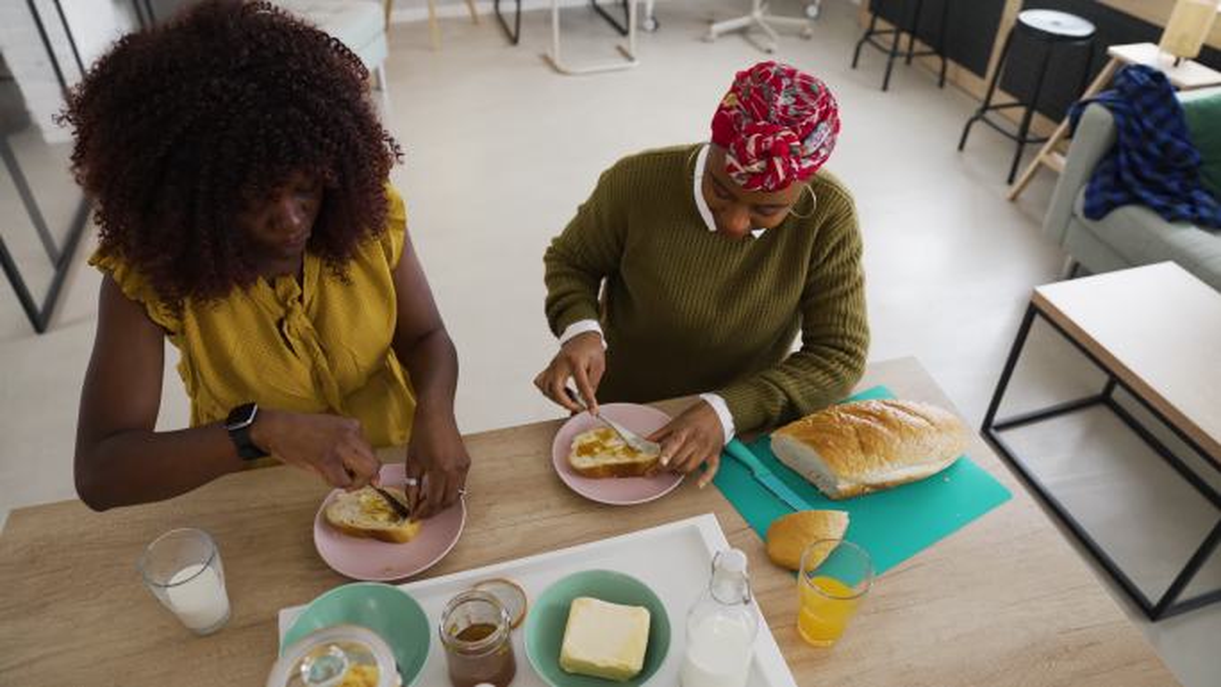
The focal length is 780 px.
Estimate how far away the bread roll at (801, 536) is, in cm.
106.2
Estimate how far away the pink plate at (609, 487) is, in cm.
118.6
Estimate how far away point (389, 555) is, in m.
1.07
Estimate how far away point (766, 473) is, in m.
1.19
